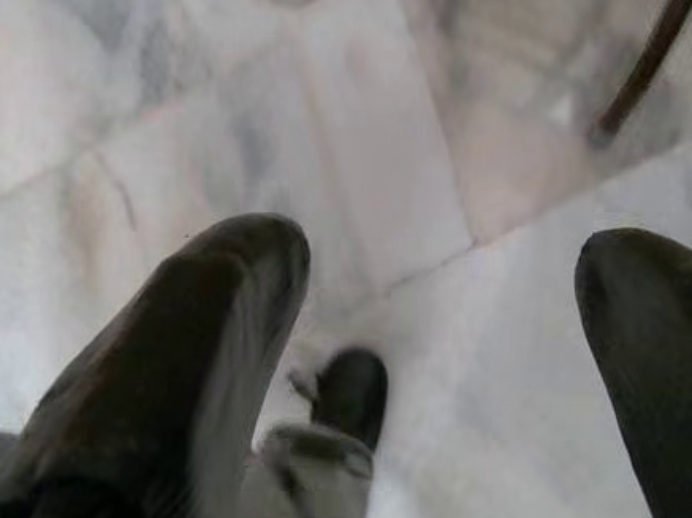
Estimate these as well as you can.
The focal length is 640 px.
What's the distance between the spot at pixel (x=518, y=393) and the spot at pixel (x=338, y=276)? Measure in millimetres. about 216mm
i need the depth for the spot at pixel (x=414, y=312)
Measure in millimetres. about 650mm
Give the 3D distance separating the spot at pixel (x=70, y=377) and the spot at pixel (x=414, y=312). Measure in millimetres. about 595mm
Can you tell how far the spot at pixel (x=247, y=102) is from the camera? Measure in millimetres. about 672mm
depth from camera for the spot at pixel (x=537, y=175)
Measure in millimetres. about 638mm
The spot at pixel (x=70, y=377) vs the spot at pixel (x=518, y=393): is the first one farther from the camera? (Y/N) N
